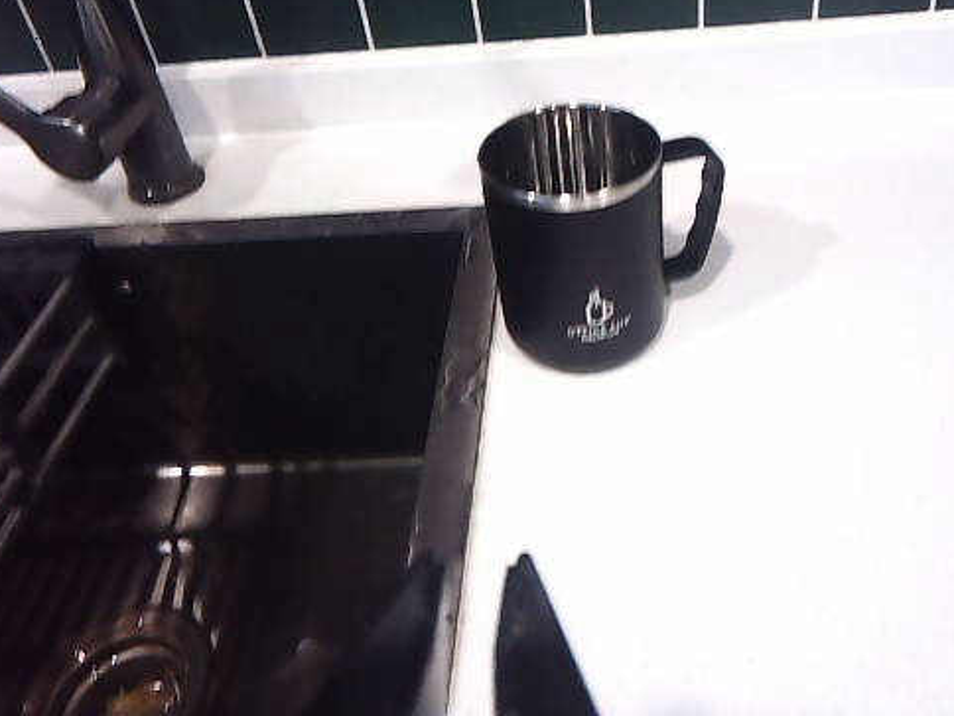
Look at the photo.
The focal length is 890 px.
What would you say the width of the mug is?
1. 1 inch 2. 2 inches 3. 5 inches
3
